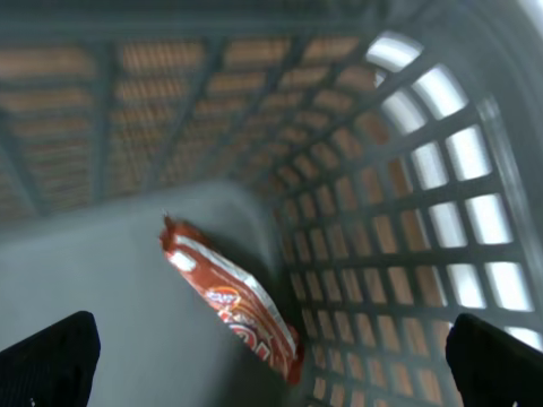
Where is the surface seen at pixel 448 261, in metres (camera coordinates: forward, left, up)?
(0.209, -0.101, -0.033)

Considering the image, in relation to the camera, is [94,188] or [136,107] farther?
[94,188]

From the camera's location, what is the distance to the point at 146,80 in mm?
134

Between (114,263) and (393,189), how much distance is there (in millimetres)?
213

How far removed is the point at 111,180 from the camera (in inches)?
9.00

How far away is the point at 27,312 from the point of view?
0.256m

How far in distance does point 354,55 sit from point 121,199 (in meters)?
0.200

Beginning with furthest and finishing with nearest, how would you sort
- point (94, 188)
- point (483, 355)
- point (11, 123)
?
point (94, 188) > point (11, 123) > point (483, 355)

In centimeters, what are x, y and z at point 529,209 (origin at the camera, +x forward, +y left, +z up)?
(17.1, -12.1, -0.3)

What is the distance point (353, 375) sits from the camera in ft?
0.982

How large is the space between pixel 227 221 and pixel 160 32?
9.23 inches

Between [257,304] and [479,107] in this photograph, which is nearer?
[479,107]

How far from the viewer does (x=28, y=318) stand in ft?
0.838

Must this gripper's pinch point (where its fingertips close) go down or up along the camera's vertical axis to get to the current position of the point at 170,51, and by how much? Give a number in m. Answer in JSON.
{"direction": "up", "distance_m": 0.085}

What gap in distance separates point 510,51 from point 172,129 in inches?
6.32

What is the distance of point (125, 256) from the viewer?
0.949 feet

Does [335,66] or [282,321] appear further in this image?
[282,321]

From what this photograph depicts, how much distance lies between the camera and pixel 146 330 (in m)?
0.288

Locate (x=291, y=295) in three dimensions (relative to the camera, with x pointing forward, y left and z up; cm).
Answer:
(34.5, -1.8, -8.6)

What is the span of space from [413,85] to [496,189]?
0.215 ft

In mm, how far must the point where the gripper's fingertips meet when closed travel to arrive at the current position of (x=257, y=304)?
222

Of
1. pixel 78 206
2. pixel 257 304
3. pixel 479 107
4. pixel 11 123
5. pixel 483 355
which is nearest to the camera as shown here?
pixel 483 355

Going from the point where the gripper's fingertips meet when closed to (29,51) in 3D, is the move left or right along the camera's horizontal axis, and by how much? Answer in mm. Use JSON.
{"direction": "left", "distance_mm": 66}

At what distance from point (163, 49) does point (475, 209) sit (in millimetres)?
166

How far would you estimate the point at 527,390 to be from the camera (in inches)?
2.66

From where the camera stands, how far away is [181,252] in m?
0.277

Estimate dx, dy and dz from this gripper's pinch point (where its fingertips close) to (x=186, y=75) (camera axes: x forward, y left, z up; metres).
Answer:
(0.045, 0.032, 0.083)
